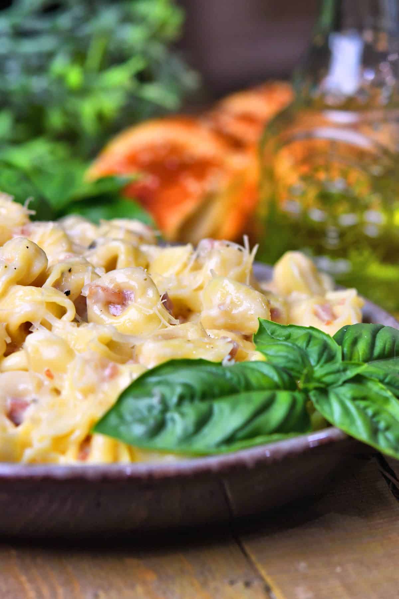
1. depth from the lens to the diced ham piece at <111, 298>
12.9 inches.
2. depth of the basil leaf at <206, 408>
10.9 inches.
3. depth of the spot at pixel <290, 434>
11.0 inches.
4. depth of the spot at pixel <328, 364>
11.8 inches.
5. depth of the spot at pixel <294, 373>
11.7 inches.
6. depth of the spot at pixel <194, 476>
10.4 inches.
